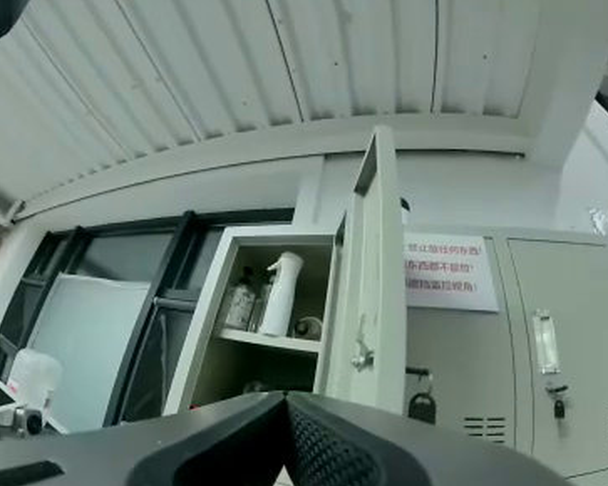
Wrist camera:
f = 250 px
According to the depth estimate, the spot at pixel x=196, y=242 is 1.8 meters from the camera.
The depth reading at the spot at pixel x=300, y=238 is 0.5 meters.
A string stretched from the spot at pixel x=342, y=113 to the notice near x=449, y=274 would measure 1.2 meters.
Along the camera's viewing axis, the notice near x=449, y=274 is 0.4 meters out.
